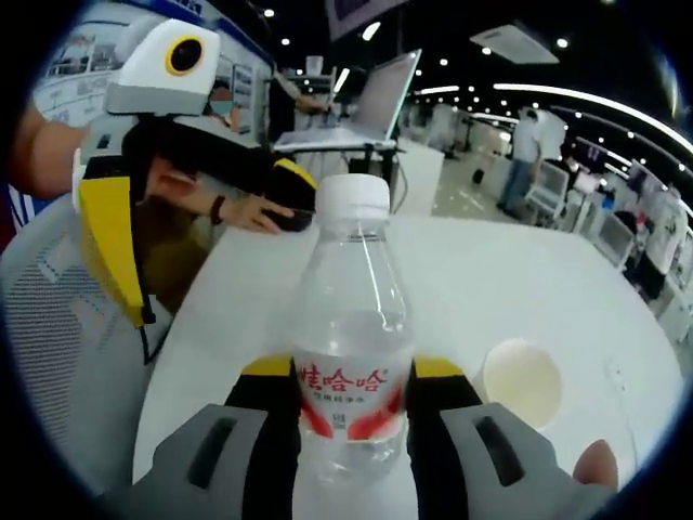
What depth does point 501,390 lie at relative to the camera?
98 mm

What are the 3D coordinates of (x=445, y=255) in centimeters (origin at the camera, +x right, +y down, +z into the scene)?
(15.9, -0.1, 36.5)

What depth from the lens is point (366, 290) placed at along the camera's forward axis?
8.6 cm

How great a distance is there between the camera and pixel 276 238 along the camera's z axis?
0.366m

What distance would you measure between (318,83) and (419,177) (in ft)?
11.009

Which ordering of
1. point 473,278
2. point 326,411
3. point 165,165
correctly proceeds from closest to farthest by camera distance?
point 326,411
point 165,165
point 473,278

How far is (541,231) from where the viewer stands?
0.538 metres

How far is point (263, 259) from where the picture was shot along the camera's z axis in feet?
1.036

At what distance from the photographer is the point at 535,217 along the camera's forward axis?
7.683 feet

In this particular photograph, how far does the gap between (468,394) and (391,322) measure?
43mm

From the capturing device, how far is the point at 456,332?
23.0cm

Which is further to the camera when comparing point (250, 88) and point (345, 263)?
point (250, 88)

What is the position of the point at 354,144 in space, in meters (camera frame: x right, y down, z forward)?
(0.008, -0.236, 0.449)

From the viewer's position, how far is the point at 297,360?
0.290ft

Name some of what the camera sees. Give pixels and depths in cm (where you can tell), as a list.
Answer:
- clear water bottle [352, 348]
- pale paper cup [523, 382]: 10.2 cm
- white table [521, 271]: 34.1 cm

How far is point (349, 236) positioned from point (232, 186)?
10.2 centimetres

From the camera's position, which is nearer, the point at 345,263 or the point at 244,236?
the point at 345,263

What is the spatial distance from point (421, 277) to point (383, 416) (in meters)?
0.248
